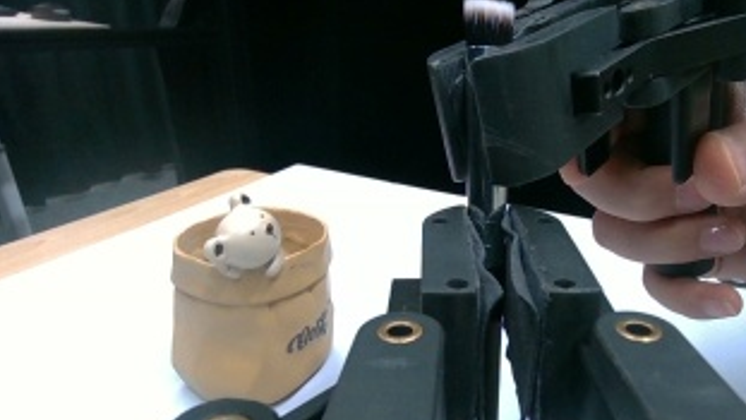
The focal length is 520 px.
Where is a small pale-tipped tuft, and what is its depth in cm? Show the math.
Pixel: (488, 13)
Endpoints: (464, 20), (514, 20)
Apparent size = 514 - 464 = 50 px
Physical size ≈ 1.0 cm
Depth = focal length * physical size / apparent size = 520 * 1.0 / 50 = 10.4 cm
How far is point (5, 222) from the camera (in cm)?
147.1
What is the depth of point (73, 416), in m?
0.248
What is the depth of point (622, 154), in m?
0.185
